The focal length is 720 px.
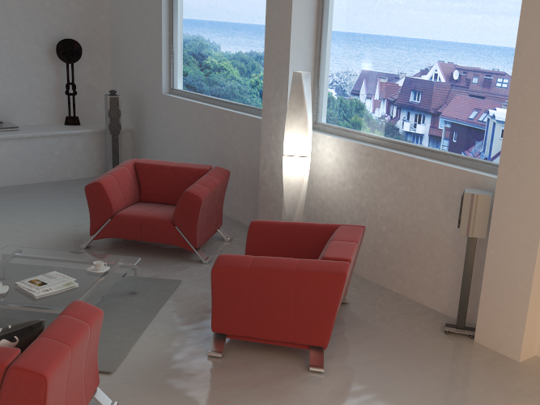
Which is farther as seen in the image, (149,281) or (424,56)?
(149,281)

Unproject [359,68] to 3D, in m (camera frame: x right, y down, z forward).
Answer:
(0.79, -1.19, 6.42)

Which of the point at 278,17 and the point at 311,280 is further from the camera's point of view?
the point at 278,17

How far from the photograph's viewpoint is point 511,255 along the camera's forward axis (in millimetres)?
4951

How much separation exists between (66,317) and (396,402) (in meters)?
2.06

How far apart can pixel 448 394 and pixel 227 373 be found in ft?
4.72

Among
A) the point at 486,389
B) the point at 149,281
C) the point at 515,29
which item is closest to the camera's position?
the point at 486,389

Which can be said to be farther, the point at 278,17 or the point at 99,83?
the point at 99,83

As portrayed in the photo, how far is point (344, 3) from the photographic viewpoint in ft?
21.2

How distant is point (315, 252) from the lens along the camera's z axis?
18.2 ft

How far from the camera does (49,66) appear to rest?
31.9 ft

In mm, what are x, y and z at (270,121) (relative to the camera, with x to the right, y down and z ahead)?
(1, -788, 7026)

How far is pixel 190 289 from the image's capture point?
606 cm

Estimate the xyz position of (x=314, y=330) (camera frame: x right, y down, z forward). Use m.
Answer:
(0.30, 0.86, 4.78)

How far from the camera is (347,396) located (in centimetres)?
446

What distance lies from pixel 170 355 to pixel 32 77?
19.5 feet

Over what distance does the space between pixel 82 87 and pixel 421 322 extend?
6360 millimetres

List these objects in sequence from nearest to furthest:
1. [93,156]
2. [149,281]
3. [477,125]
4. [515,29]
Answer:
[515,29], [477,125], [149,281], [93,156]

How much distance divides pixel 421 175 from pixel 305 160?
1106mm

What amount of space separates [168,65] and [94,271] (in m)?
4.20

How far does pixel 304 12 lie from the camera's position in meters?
6.64

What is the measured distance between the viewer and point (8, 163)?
29.8 ft

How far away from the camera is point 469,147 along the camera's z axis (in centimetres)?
554
